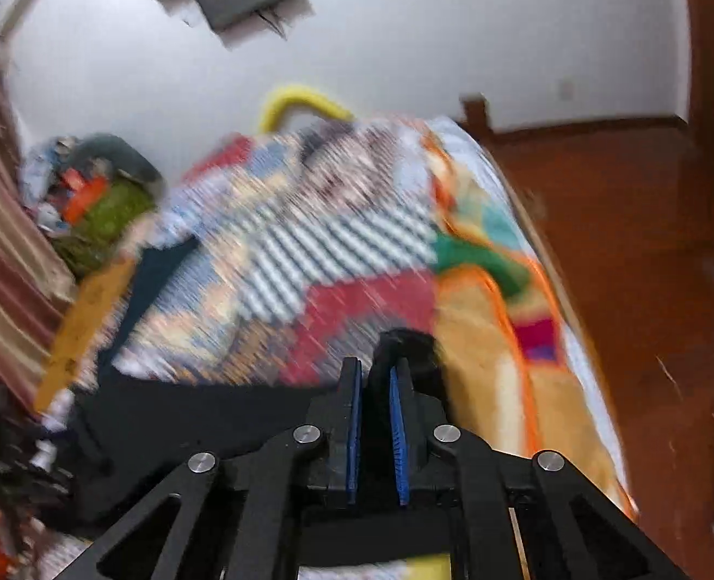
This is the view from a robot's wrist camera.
camera range to the surface at (130, 88) ... 45.9 inches
the surface at (158, 147) distance from the surface at (637, 130) ... 102.2 inches
the surface at (115, 221) observed depth ... 53.9 inches
the surface at (637, 130) distance from lens ... 47.2 inches
the surface at (413, 518) depth from viewpoint ... 8.6 inches
